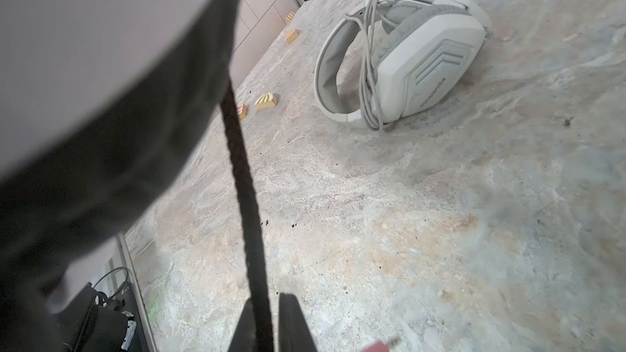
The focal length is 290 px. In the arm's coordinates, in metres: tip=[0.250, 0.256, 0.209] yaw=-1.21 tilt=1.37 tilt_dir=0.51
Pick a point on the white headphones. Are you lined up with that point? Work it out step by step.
White headphones: pixel (437, 27)
Spot straight below the gripper: below the picture
Offset right in the picture ≈ 0.130 m
Offset up in the picture ≈ 0.230 m
Picture right, in the arm's axes = (cos(yaw), sin(yaw)) = (cos(-1.21), sin(-1.21)) = (0.353, -0.936)
Picture up, in the arm's axes = (-sin(yaw), cos(yaw)) = (0.936, 0.353)
Move = offset right × picture right + offset up × picture up = 0.130 × (0.353, -0.936) + 0.230 × (0.936, 0.353) = (0.261, -0.040) m
New position = tip + move = (0.250, 0.256) + (0.261, -0.040) = (0.511, 0.216) m
Distance to move = √(0.261² + (-0.040)²) = 0.264 m
Lined up (within 0.02 m)? 0.264 ≥ 0.02, so no
